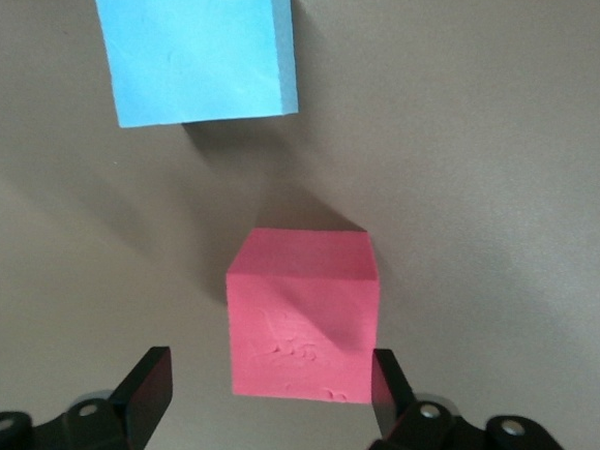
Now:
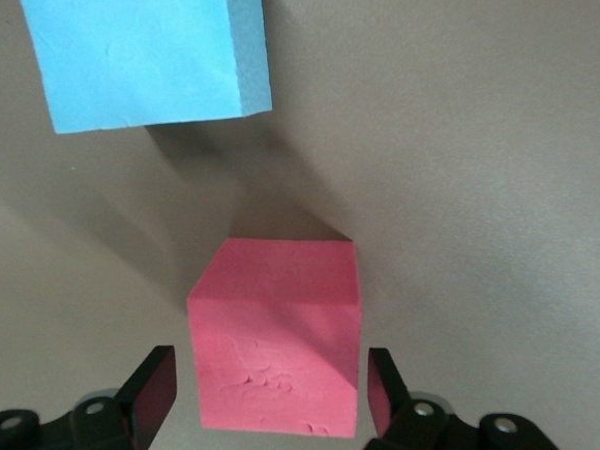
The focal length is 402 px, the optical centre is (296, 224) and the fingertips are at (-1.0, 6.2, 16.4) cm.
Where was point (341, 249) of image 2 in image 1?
[358, 238]
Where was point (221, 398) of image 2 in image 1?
[252, 366]
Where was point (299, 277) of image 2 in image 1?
[322, 259]
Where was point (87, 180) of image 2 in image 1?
[127, 174]
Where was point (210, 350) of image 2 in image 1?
[244, 321]
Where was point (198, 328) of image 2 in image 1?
[234, 301]
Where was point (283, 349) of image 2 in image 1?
[309, 321]
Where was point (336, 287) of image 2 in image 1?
[356, 267]
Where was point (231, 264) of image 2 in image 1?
[260, 248]
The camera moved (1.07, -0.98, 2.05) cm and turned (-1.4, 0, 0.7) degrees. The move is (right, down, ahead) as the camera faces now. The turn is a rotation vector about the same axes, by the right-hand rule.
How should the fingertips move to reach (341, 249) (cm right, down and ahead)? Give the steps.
Match in image 1: (358, 238)
Lens distortion: small
Corrected for the turn = (358, 238) rotated by (1.4, 0, -0.7) degrees = (358, 227)
Parallax in y = 227 - 249 = -22 px
Pixels from centre = 227 - 224 = 3 px
Depth = (focal length · move down - pixels from centre · move ahead) / parallax = (402 · (-0.98) - 3 · 2.05) / (-22) = (-393.96 - 6.15) / (-22) = -400.11 / (-22) = 18.2 cm
Right of the camera = (x - centre x) · depth / focal length = (341 - 296) · 18.2 / 402 = 2.0 cm
Down from the camera = (y - centre y) · depth / focal length = (249 - 224) · 18.2 / 402 = 1.1 cm
Offset = (right, down, depth) - fingertips = (2.0, 1.1, 18.2) - (-1.0, 6.2, 16.4) = (3.0, -5.1, 1.8) cm
Between the fingers? no
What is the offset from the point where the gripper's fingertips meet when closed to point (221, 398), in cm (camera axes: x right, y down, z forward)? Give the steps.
Match in image 1: (252, 366)
Lens distortion: small
Corrected for the turn = (252, 366) rotated by (1.4, 0, -0.7) degrees = (254, 356)
Parallax in y = 356 - 398 = -42 px
Pixels from centre = 356 - 224 = 132 px
Depth = (focal length · move down - pixels from centre · move ahead) / parallax = (402 · (-0.98) - 132 · 2.05) / (-42) = (-393.96 - 270.6) / (-42) = -664.56 / (-42) = 15.8 cm
Right of the camera = (x - centre x) · depth / focal length = (221 - 296) · 15.8 / 402 = -2.9 cm
Down from the camera = (y - centre y) · depth / focal length = (398 - 224) · 15.8 / 402 = 6.8 cm
Offset = (right, down, depth) - fingertips = (-2.9, 6.8, 15.8) - (-1.0, 6.2, 16.4) = (-1.9, 0.6, -0.6) cm
Between the fingers? yes
